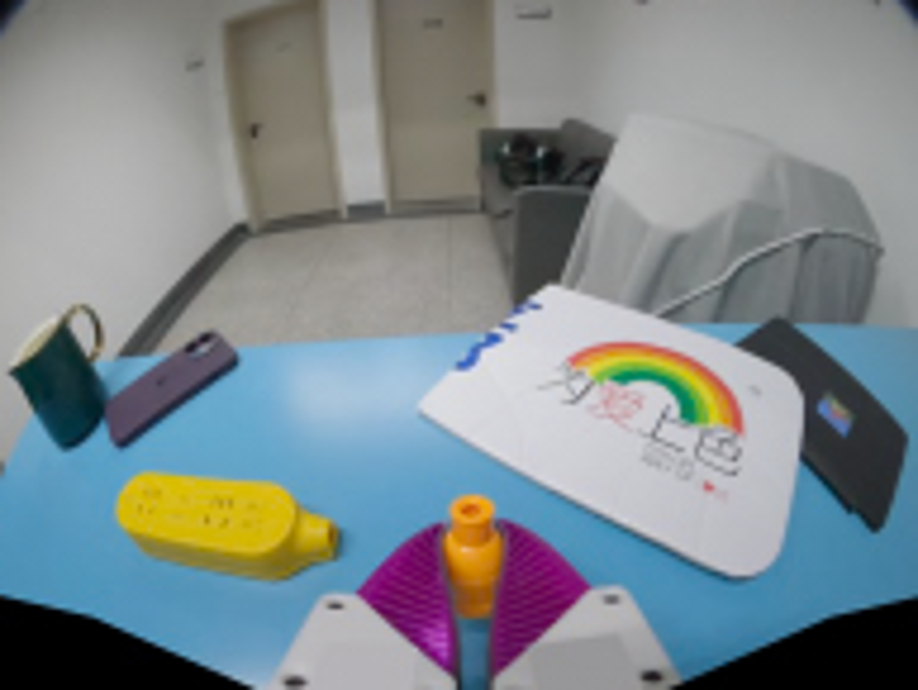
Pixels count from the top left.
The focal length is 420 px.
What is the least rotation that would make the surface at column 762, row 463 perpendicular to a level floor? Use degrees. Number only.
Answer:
87
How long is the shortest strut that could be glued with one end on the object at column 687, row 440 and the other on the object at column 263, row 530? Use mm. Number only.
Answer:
111
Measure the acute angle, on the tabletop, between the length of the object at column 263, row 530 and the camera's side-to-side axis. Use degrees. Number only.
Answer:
3
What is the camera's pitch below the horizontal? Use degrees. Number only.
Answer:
37
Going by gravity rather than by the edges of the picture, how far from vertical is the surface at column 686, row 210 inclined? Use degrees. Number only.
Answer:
53
